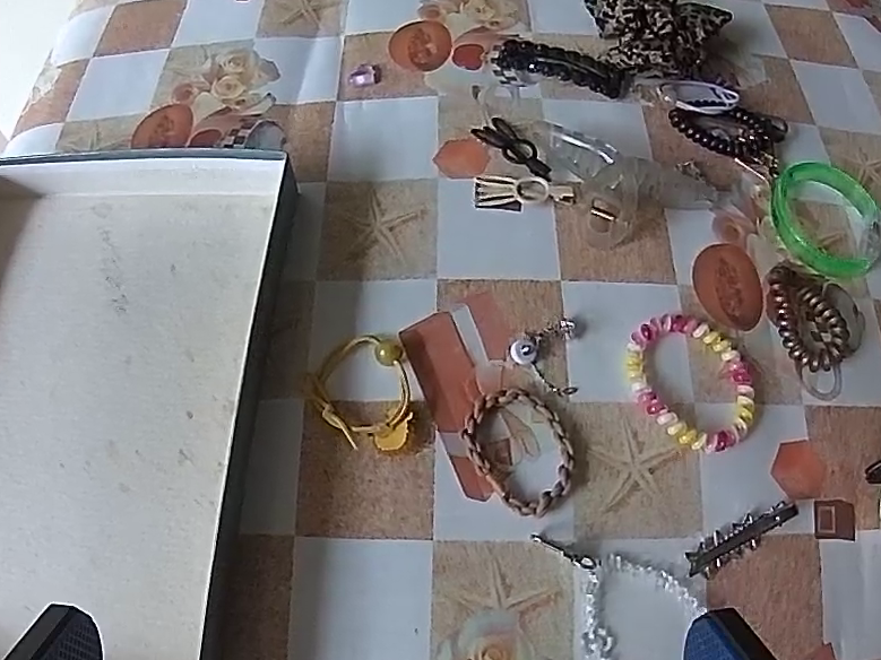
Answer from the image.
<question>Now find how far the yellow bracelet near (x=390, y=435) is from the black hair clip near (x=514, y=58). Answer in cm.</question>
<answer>25.9 centimeters</answer>
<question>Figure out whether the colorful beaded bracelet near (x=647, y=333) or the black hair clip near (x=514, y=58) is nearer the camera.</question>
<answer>The colorful beaded bracelet</answer>
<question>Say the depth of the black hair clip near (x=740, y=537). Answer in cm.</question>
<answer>28.8 centimeters</answer>
